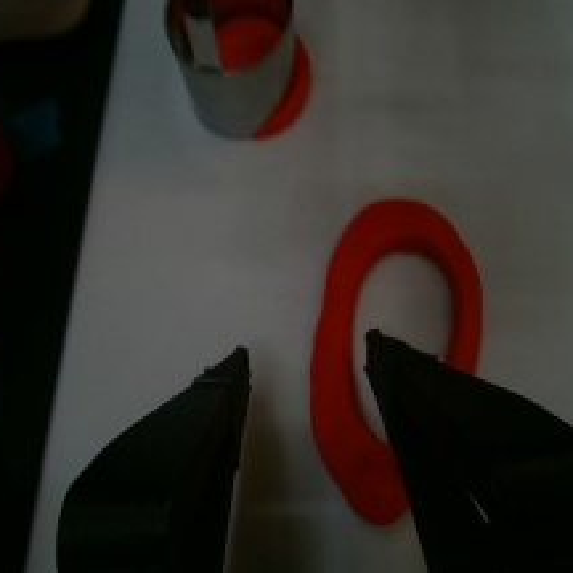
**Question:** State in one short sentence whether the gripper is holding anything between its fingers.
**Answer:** The gripper isn't holding anything, as its fingers are open with a gap between them.

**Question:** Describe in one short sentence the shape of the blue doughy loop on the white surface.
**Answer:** The doughy loop is red rather than blue, and it is a long oval ring.

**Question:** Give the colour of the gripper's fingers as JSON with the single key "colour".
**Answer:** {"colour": "black"}

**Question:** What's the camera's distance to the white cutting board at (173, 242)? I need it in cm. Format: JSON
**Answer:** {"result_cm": 20.3}

